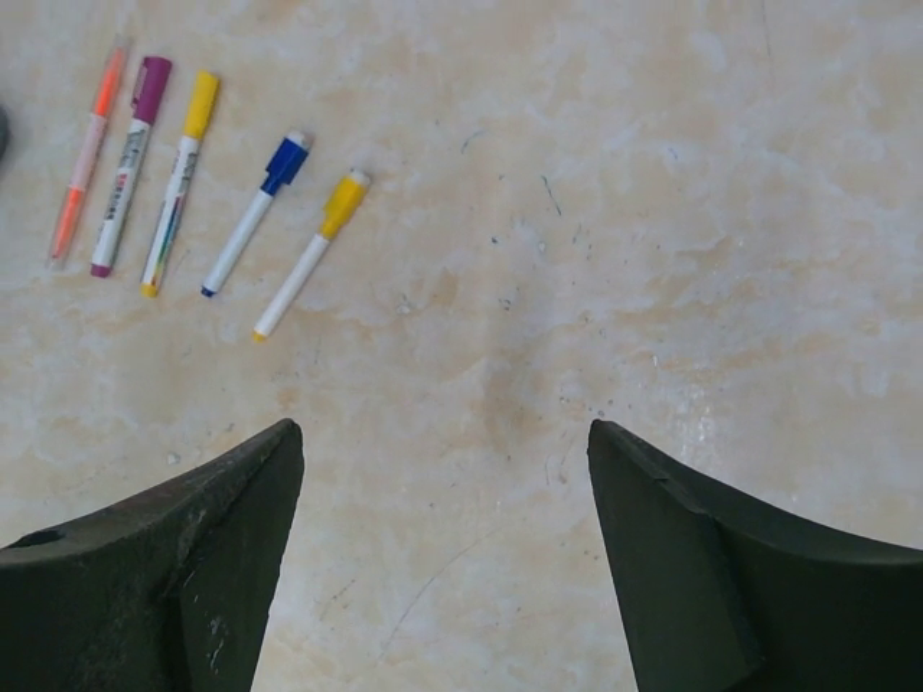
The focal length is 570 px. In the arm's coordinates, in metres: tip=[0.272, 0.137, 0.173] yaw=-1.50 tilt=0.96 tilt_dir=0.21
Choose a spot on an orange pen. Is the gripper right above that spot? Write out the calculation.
Orange pen: at (68, 216)
Going straight down, the gripper lands at: (508, 409)
Gap right in the picture ~ -0.276 m
Gap up in the picture ~ 0.118 m
Picture right, in the arm's axes = (cos(yaw), sin(yaw)) = (cos(-1.50), sin(-1.50)) = (0.071, -0.997)
Picture up, in the arm's axes = (-sin(yaw), cos(yaw)) = (0.997, 0.071)
Move = gap right * picture right + gap up * picture up = -0.276 * (0.071, -0.997) + 0.118 * (0.997, 0.071) = (0.098, 0.284) m
Target = tip + move = (0.272, 0.137) + (0.098, 0.284) = (0.370, 0.421) m
Length of the move = sqrt(0.098**2 + 0.284**2) = 0.300 m
Lined up (within 0.02 m)? 0.300 >= 0.02, so no
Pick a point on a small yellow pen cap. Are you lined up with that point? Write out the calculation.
Small yellow pen cap: at (351, 191)
Going straight down, the gripper lands at: (508, 409)
Gap right in the picture ~ -0.086 m
Gap up in the picture ~ 0.120 m
Picture right, in the arm's axes = (cos(yaw), sin(yaw)) = (cos(-1.50), sin(-1.50)) = (0.071, -0.997)
Picture up, in the arm's axes = (-sin(yaw), cos(yaw)) = (0.997, 0.071)
Move = gap right * picture right + gap up * picture up = -0.086 * (0.071, -0.997) + 0.120 * (0.997, 0.071) = (0.114, 0.094) m
Target = tip + move = (0.272, 0.137) + (0.114, 0.094) = (0.386, 0.231) m
Length of the move = sqrt(0.114**2 + 0.094**2) = 0.148 m
Lined up (within 0.02 m)? 0.148 >= 0.02, so no
